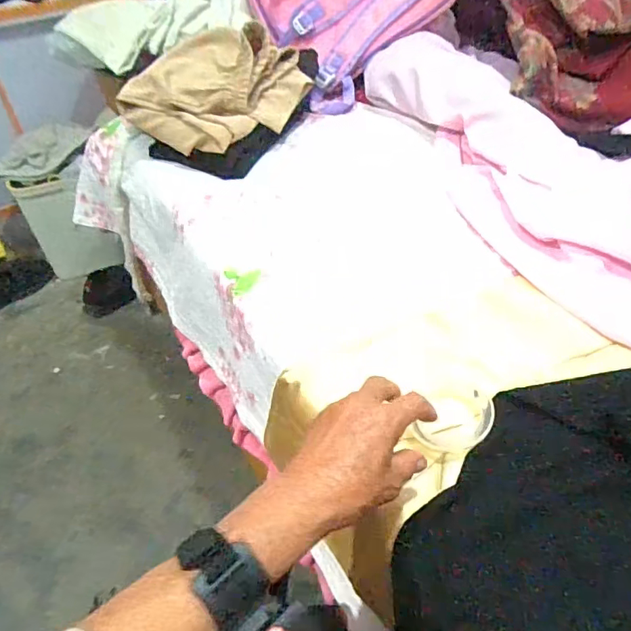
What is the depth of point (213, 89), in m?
0.823
